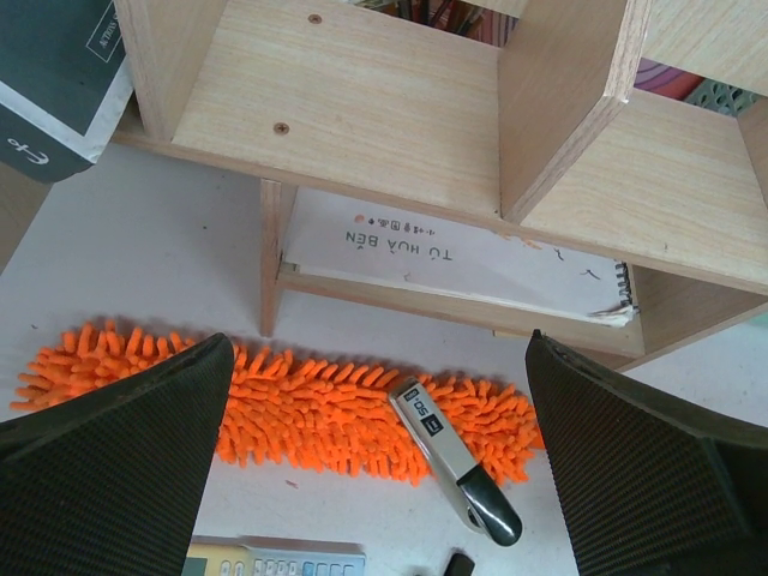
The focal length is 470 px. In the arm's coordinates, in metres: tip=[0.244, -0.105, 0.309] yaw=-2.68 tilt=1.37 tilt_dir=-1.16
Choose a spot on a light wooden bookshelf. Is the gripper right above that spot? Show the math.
Light wooden bookshelf: pixel (529, 138)
Going straight down, the gripper lands at: (300, 465)
Error right in the picture ≈ 0.084 m
Error up in the picture ≈ 0.127 m
Picture right, in the arm's axes = (cos(yaw), sin(yaw)) = (cos(-2.68), sin(-2.68)) = (-0.895, -0.445)
Picture up, in the arm's axes = (-sin(yaw), cos(yaw)) = (0.445, -0.895)
Move = error right × picture right + error up × picture up = 0.084 × (-0.895, -0.445) + 0.127 × (0.445, -0.895) = (-0.019, -0.151) m
Goal = tip + move = (0.244, -0.105) + (-0.019, -0.151) = (0.225, -0.256) m
Distance to move = √((-0.019)² + (-0.151)²) = 0.152 m
Lined up (within 0.02 m)? 0.152 ≥ 0.02, so no
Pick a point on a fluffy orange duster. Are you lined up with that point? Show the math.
Fluffy orange duster: pixel (321, 414)
Going straight down, the gripper lands at: (300, 465)
Error right in the picture ≈ 0.013 m
Error up in the picture ≈ 0.039 m
Picture right, in the arm's axes = (cos(yaw), sin(yaw)) = (cos(-2.68), sin(-2.68)) = (-0.895, -0.445)
Picture up, in the arm's axes = (-sin(yaw), cos(yaw)) = (0.445, -0.895)
Move = error right × picture right + error up × picture up = 0.013 × (-0.895, -0.445) + 0.039 × (0.445, -0.895) = (0.006, -0.041) m
Goal = tip + move = (0.244, -0.105) + (0.006, -0.041) = (0.250, -0.146) m
Distance to move = √(0.006² + (-0.041)²) = 0.041 m
Lined up (within 0.02 m)? 0.041 ≥ 0.02, so no
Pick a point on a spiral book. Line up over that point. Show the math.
Spiral book: pixel (345, 239)
Going straight down, the gripper lands at: (300, 465)
Error right in the picture ≈ 0.012 m
Error up in the picture ≈ 0.148 m
Picture right, in the arm's axes = (cos(yaw), sin(yaw)) = (cos(-2.68), sin(-2.68)) = (-0.895, -0.445)
Picture up, in the arm's axes = (-sin(yaw), cos(yaw)) = (0.445, -0.895)
Move = error right × picture right + error up × picture up = 0.012 × (-0.895, -0.445) + 0.148 × (0.445, -0.895) = (0.055, -0.138) m
Goal = tip + move = (0.244, -0.105) + (0.055, -0.138) = (0.299, -0.243) m
Distance to move = √(0.055² + (-0.138)²) = 0.149 m
Lined up already (within 0.02 m)? 0.149 ≥ 0.02, so no
